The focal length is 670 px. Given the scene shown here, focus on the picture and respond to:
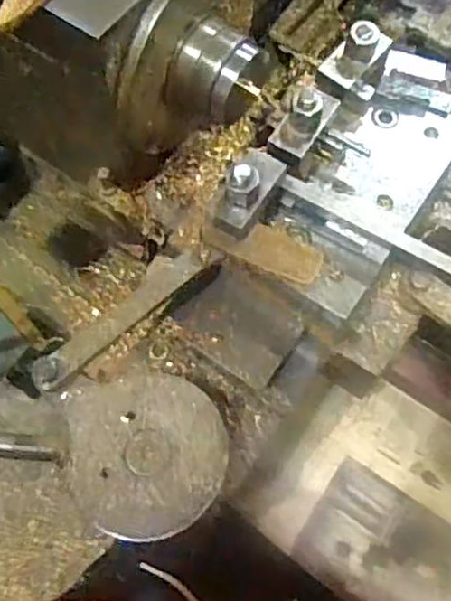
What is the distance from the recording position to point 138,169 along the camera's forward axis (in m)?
0.52

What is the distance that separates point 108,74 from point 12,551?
3.455 ft

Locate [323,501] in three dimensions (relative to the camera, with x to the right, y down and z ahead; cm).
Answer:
(7.9, 16.1, 54.2)

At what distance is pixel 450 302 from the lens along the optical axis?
0.47 meters

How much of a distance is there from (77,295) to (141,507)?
0.933 ft

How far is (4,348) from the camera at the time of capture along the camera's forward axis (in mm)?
705

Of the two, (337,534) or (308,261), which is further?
(337,534)

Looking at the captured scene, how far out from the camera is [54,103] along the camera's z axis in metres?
0.47

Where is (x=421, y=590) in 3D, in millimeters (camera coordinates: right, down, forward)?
(153, 225, 526)

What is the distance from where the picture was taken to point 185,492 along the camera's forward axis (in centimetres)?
40.1

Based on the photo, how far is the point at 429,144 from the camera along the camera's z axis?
46.5cm

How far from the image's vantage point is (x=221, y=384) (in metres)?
0.46

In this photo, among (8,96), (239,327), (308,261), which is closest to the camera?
(308,261)

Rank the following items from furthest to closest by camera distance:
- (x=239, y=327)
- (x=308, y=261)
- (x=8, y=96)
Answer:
(x=8, y=96) → (x=239, y=327) → (x=308, y=261)

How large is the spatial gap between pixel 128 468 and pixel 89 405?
0.05 metres

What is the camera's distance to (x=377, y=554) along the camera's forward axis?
53.6cm

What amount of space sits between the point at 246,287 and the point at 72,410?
0.14 m

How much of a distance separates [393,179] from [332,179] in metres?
0.04

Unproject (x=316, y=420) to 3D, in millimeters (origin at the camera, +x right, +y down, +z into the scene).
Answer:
(76, 99, 556)

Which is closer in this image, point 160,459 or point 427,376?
point 160,459

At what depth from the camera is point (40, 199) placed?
0.67 metres

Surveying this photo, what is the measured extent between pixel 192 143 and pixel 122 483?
0.959 feet

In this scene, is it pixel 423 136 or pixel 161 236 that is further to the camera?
pixel 161 236
